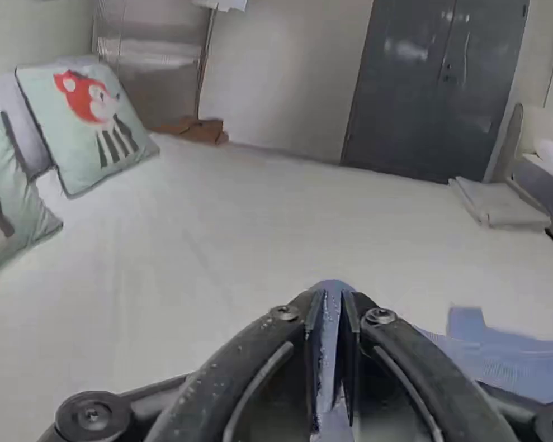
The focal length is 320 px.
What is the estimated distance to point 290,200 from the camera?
0.91 metres

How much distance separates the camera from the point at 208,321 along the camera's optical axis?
50.5 centimetres

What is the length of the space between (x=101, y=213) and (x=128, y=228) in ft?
0.34

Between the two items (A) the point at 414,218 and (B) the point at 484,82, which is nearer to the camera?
(A) the point at 414,218

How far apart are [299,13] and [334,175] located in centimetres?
186.9

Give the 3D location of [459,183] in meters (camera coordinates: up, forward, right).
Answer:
(0.131, 1.111, 0.725)

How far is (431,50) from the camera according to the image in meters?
2.16

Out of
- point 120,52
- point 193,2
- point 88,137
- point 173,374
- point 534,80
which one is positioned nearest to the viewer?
point 173,374

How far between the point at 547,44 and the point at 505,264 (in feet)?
9.07

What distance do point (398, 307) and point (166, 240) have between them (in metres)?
0.49

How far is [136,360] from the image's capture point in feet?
1.37

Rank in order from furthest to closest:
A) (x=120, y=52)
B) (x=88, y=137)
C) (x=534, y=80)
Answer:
(x=534, y=80)
(x=120, y=52)
(x=88, y=137)

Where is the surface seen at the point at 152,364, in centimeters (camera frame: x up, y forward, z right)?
(-20.9, 41.8, -18.2)

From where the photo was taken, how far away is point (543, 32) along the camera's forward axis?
5.873 feet

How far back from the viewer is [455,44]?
2086 millimetres

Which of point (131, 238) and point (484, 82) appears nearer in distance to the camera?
point (131, 238)

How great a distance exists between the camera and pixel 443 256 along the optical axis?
72.4 cm

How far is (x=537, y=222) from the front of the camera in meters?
0.84

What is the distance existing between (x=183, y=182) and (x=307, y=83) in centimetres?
195.4

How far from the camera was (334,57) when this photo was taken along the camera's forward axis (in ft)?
7.70

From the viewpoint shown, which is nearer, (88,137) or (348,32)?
(88,137)

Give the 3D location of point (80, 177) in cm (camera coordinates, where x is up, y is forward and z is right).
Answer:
(9.2, 76.9, -53.7)

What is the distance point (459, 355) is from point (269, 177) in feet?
2.53
